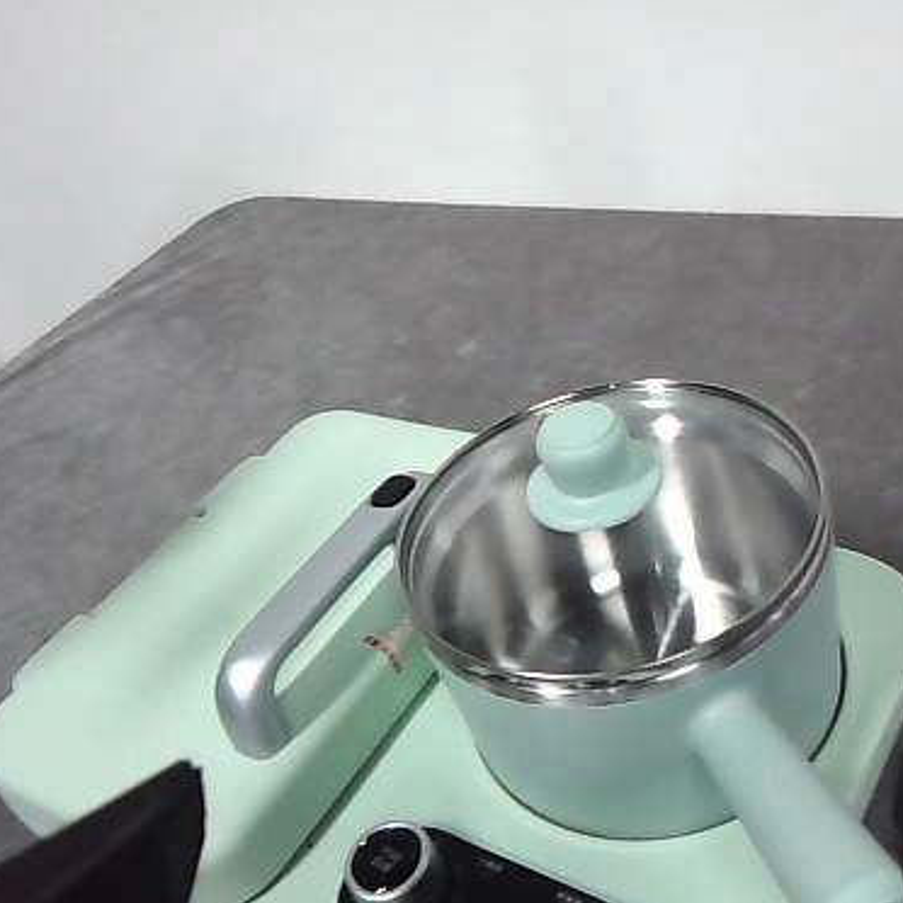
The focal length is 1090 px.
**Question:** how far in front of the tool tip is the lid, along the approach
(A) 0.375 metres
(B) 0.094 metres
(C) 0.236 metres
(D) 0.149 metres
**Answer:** C

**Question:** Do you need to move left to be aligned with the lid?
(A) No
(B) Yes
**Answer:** A

